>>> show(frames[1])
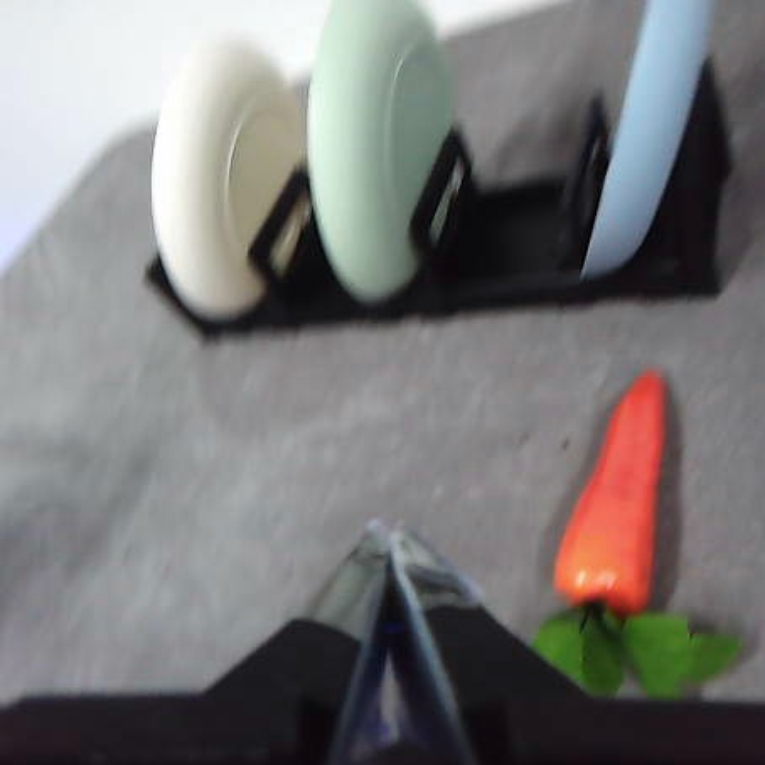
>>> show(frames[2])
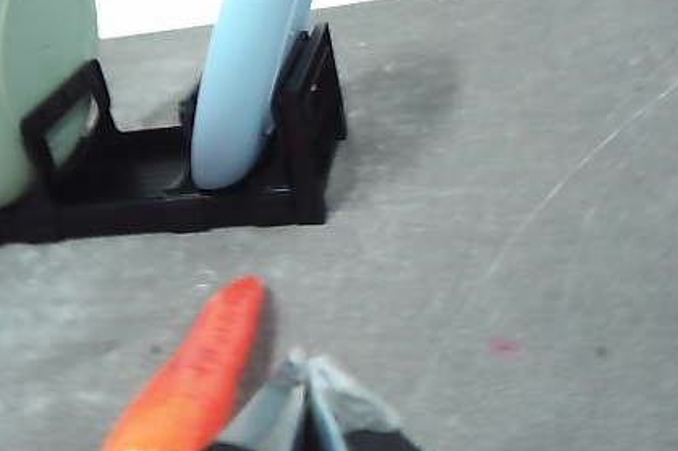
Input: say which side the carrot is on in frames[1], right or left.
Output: right
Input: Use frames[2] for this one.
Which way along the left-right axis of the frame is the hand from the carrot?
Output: right
